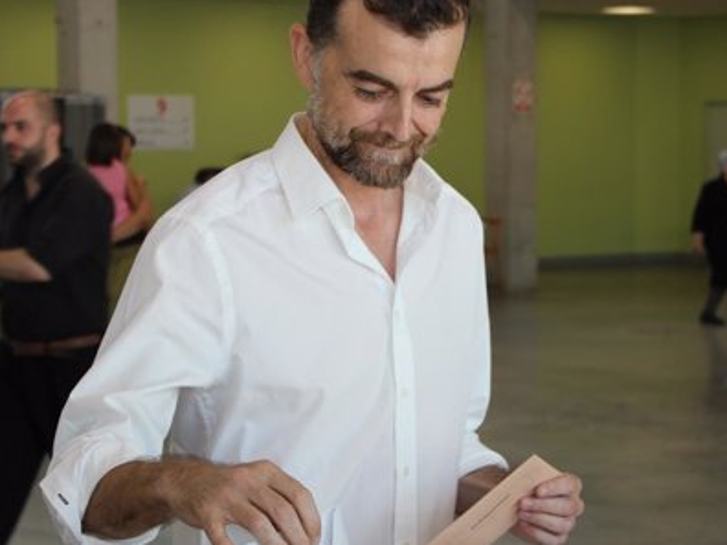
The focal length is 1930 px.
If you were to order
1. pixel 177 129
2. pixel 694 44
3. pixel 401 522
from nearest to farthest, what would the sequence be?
pixel 401 522
pixel 177 129
pixel 694 44

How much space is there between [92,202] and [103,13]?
32.6 ft

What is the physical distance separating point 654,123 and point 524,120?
5522 millimetres

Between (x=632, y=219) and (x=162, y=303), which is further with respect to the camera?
(x=632, y=219)

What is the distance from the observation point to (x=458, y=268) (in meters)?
2.65

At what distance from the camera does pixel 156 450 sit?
91.1 inches

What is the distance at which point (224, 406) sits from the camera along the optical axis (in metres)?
2.45

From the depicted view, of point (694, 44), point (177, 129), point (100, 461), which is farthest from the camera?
point (694, 44)

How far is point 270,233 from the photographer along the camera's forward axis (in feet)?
7.99

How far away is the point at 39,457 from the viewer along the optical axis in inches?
263

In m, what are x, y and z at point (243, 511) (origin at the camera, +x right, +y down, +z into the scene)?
(-0.12, 0.24, 1.91)

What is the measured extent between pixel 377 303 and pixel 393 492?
0.84 feet

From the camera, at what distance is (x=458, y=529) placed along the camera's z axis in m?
2.30

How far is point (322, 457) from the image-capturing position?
2477 millimetres

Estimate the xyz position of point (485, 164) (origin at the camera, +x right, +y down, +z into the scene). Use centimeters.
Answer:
(134, -119, 2108)

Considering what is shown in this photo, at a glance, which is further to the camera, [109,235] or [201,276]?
[109,235]

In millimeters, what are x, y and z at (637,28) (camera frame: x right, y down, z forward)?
(3596, -3202, 25182)

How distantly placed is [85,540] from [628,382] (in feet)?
35.8

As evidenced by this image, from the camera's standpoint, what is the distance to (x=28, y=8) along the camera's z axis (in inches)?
786

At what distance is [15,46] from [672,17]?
31.1 ft

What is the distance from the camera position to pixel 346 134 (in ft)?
7.88

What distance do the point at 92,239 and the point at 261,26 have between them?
14.9 m

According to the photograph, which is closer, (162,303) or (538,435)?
(162,303)
